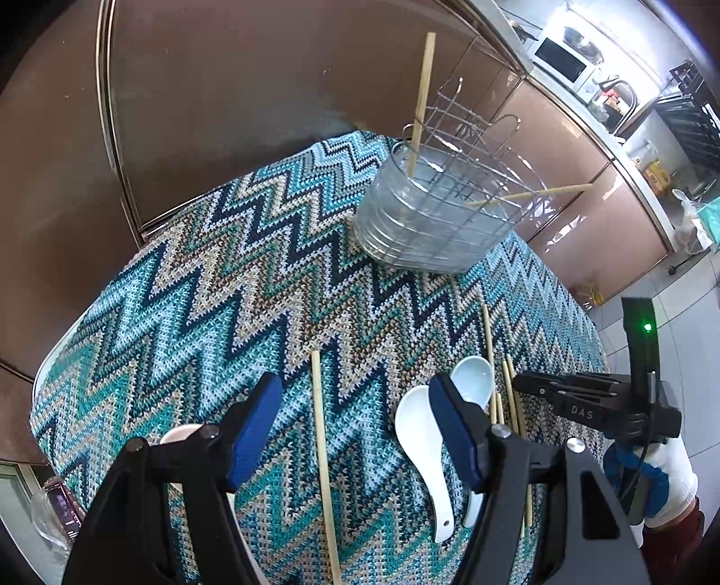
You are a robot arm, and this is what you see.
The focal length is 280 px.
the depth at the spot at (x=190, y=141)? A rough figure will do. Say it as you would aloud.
one hundred ninety-two millimetres
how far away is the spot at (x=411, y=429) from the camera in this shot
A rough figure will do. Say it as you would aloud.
one hundred seventy-eight millimetres
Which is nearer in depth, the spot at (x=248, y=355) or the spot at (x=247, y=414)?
the spot at (x=247, y=414)
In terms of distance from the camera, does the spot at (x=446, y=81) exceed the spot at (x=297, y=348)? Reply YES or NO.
YES
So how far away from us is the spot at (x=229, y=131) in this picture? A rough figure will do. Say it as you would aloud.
two hundred eighteen millimetres
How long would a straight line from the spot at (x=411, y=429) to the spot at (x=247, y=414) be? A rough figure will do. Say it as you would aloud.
one hundred thirty-one millimetres
